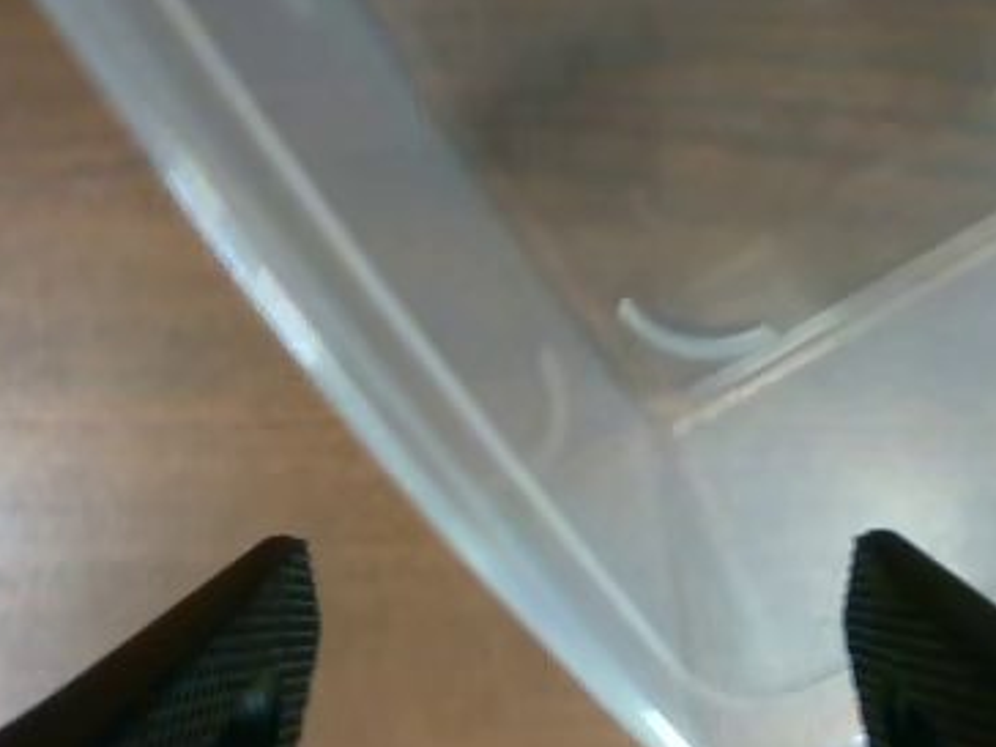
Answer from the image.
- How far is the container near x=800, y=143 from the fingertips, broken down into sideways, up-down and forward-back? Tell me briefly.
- I'd say 4.9 cm right, 0.7 cm up and 12.6 cm forward.
